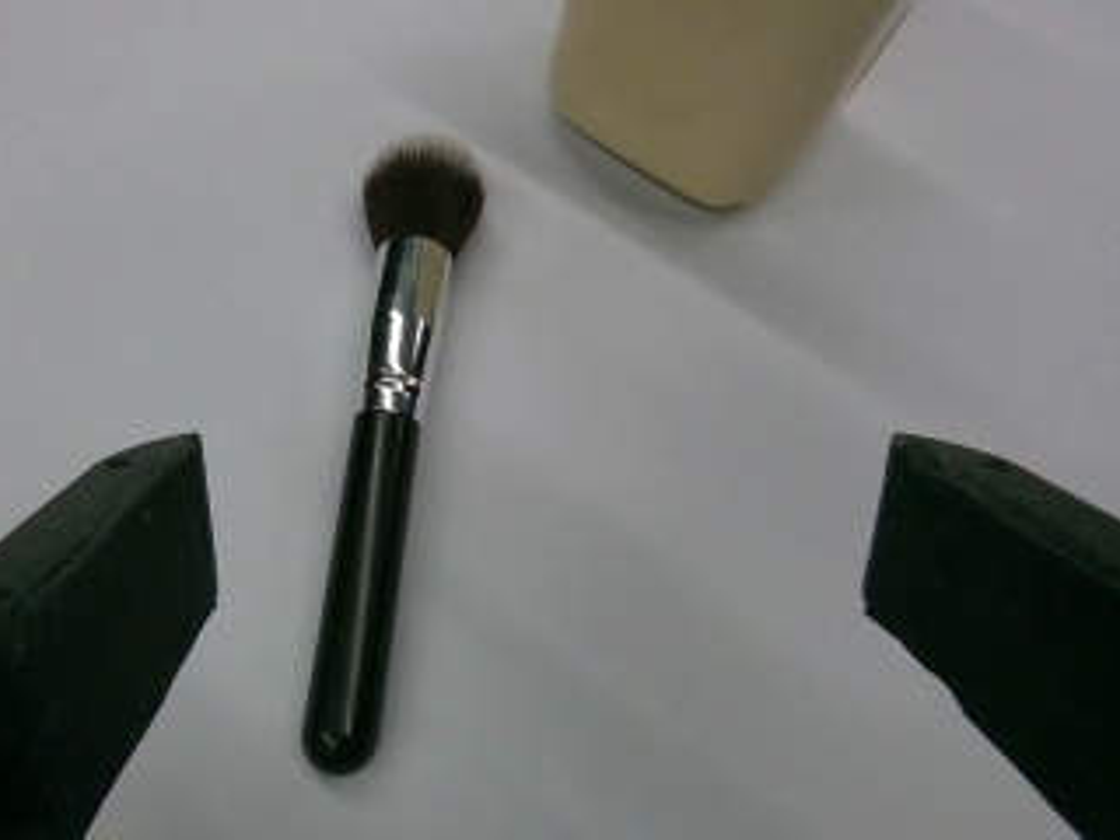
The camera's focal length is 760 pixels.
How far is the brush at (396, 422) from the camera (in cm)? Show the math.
Real size ≈ 15.3 cm
Edges: (357, 766), (429, 144)
Size in the image = √((429 - 357)² + (766 - 144)²) = 626 px
Depth = focal length · real size / size in the image = 760 · 15.3 / 626 = 18.6 cm
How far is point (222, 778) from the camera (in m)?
0.16
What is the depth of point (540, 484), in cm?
19.3
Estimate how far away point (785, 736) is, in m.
0.17
